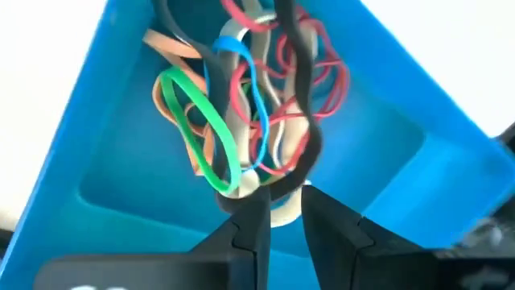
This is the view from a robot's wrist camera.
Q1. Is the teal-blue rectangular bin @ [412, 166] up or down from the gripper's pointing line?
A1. It's down in the gripper's frame.

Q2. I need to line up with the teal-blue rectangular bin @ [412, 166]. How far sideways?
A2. That's 12.8 centimetres to the right.

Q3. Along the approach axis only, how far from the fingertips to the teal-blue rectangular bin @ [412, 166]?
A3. 12.0 centimetres forward.

